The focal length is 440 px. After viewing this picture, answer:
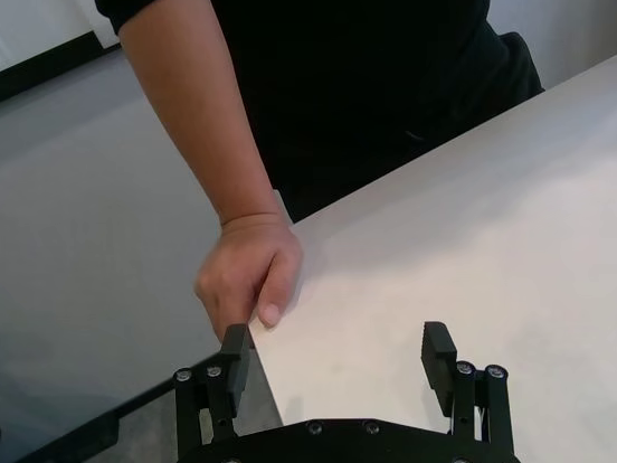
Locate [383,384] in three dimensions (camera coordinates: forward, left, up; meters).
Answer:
(0.252, -0.043, -0.087)

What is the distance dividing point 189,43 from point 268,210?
0.151 meters

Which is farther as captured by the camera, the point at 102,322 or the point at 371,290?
the point at 102,322

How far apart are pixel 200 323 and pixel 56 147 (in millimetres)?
685

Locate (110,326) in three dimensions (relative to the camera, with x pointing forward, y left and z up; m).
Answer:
(1.340, 0.608, -0.289)

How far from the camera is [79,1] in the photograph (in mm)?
962

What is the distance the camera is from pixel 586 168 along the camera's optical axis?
345 millimetres

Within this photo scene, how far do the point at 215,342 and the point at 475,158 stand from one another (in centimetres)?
125.8

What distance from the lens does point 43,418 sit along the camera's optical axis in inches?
55.40

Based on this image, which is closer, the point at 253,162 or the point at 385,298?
the point at 385,298

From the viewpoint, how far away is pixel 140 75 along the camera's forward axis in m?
0.360

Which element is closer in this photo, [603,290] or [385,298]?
[603,290]

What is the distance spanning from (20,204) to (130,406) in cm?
76.8

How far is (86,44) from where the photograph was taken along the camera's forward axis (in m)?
1.001

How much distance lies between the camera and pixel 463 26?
0.483 metres

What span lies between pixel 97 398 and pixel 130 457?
239 millimetres

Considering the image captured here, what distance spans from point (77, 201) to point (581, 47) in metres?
1.649

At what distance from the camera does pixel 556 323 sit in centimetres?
24.1

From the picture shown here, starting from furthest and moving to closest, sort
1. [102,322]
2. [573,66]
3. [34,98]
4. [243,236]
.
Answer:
[573,66] > [102,322] > [34,98] > [243,236]

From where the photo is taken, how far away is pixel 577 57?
146.3 centimetres

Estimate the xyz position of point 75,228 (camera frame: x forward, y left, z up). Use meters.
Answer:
(1.182, 0.632, 0.008)

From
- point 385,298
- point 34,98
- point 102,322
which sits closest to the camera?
point 385,298

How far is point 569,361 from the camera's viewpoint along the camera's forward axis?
0.220 m
